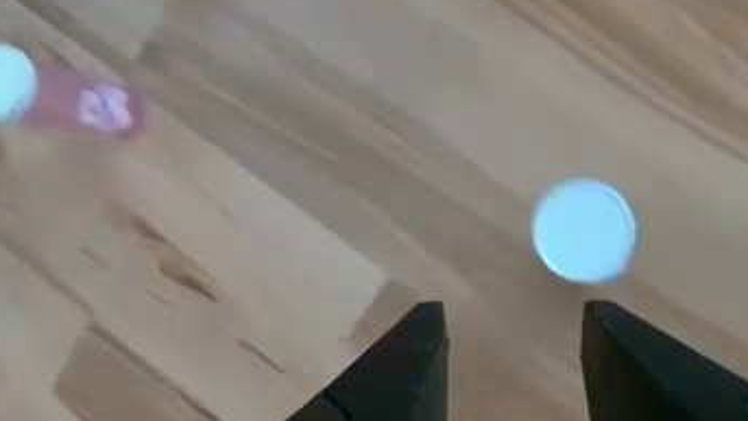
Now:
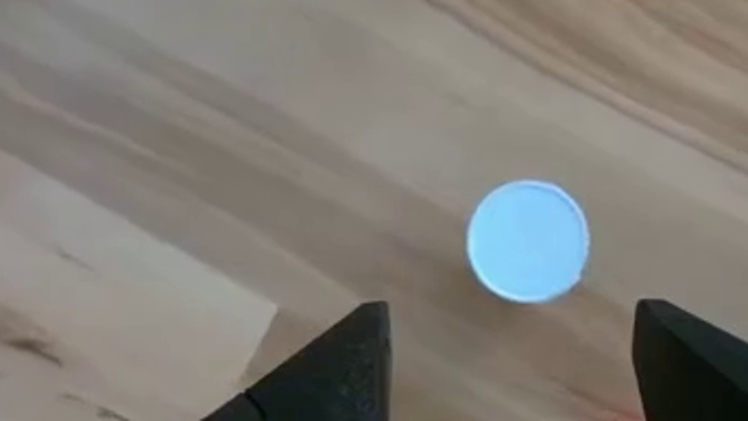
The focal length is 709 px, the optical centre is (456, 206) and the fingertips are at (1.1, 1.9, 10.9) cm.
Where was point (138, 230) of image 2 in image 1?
[285, 201]
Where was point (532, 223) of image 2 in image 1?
[589, 217]
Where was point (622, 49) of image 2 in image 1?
[707, 80]
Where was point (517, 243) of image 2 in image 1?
[576, 233]
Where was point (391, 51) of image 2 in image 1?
[503, 69]
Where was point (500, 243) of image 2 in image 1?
[562, 232]
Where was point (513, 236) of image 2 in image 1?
[573, 228]
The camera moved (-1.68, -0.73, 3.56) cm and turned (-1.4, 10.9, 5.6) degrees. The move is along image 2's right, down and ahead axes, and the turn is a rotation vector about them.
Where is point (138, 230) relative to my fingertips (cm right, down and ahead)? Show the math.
Match in image 1: (285, 201)
Lens distortion: small
Corrected for the turn = (285, 201) rotated by (1.4, -10.9, -5.6) degrees = (133, 207)
Parallax in y = 207 - 230 = -23 px
Pixels from centre = 207 - 206 = 1 px
Depth = (focal length × move down - pixels from centre × move ahead) / parallax = (709 × (-0.73) - 1 × 3.56) / (-23) = (-517.57 - 3.56) / (-23) = -521.13 / (-23) = 22.7 cm
Right of the camera = (x - centre x) × depth / focal length = (138 - 456) × 22.7 / 709 = -10.2 cm
Down from the camera = (y - centre y) × depth / focal length = (230 - 206) × 22.7 / 709 = 0.8 cm
From the fingertips = (right, down, depth) - fingertips = (-10.2, 0.8, 22.7) - (1.1, 1.9, 10.9) = (-11.3, -1.1, 11.8) cm
Is that point where the fingertips would close? no
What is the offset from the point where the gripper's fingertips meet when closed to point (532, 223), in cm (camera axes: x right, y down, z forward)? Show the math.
Match in image 1: (589, 217)
Lens distortion: small
Corrected for the turn = (589, 217) rotated by (1.4, -10.9, -5.6) degrees = (452, 193)
Parallax in x = 452 - 532 = -80 px
Pixels from centre = 452 - 456 = -4 px
Depth = (focal length × move right - pixels from centre × move ahead) / parallax = (709 × (-1.68) - (-4) × 3.56) / (-80) = (-1191.12 - (-14.24)) / (-80) = -1176.88 / (-80) = 14.7 cm
Right of the camera = (x - centre x) × depth / focal length = (532 - 456) × 14.7 / 709 = 1.6 cm
Down from the camera = (y - centre y) × depth / focal length = (223 - 206) × 14.7 / 709 = 0.4 cm
From the fingertips = (right, down, depth) - fingertips = (1.6, 0.4, 14.7) - (1.1, 1.9, 10.9) = (0.5, -1.5, 3.8) cm
Is that point where the fingertips would close? no
